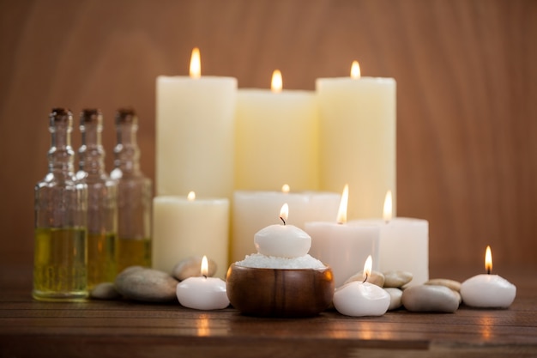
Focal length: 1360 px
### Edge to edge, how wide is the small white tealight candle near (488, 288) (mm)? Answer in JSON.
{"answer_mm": 48}

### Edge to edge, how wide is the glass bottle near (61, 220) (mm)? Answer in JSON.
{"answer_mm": 45}

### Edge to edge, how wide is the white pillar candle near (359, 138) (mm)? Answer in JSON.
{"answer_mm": 74}

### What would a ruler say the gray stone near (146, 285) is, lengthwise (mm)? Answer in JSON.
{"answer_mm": 54}

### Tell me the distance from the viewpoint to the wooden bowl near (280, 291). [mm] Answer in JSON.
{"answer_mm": 1101}

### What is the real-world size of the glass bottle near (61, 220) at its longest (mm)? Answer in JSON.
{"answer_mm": 172}

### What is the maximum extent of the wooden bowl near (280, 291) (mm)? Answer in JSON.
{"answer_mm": 86}

